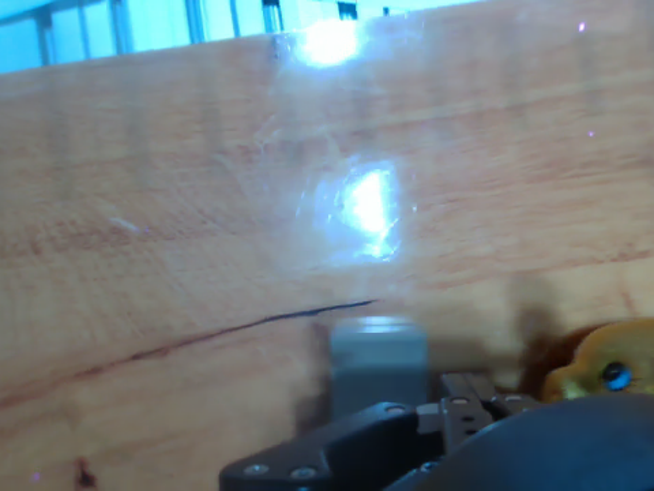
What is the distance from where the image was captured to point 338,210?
36.9 centimetres

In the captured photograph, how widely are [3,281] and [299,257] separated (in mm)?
174

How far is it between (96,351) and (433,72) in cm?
26.0

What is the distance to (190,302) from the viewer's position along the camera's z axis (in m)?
0.37

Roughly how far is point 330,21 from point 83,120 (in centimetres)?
15.8

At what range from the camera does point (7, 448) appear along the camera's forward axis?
0.37 meters

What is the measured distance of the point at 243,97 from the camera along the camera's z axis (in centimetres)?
37.2

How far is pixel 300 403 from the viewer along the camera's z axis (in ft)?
1.20

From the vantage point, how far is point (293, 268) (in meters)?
0.37

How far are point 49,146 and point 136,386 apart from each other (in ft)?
0.49

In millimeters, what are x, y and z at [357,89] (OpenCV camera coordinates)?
(18, -94, 370)

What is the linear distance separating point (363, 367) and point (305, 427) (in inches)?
2.81

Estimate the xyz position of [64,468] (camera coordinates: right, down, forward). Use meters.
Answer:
(-0.153, 0.131, 0.371)

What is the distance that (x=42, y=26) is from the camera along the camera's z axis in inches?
14.84

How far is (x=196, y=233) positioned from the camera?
372mm

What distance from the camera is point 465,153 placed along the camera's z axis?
0.37m

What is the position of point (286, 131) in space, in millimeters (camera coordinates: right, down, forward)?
(-24, -68, 371)

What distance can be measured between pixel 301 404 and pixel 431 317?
9.3 cm
